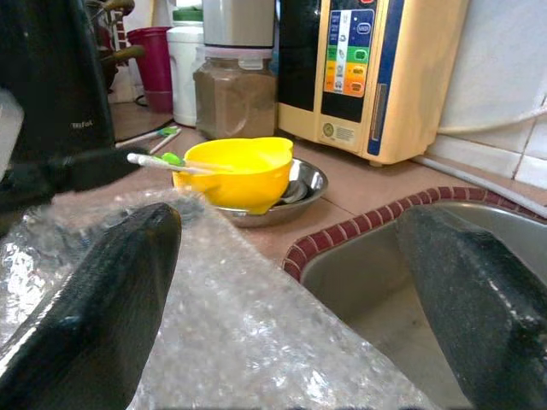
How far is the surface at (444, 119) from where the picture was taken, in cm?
51.4 cm, roughly.
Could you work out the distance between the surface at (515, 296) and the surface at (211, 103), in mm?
They're about 511 mm apart.
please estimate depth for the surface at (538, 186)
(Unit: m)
About 0.436 m.
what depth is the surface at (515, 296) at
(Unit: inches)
2.3 in from the camera.
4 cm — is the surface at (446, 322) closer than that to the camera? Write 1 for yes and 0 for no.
0
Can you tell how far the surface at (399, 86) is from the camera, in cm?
It's roughly 39.6 cm from the lens.
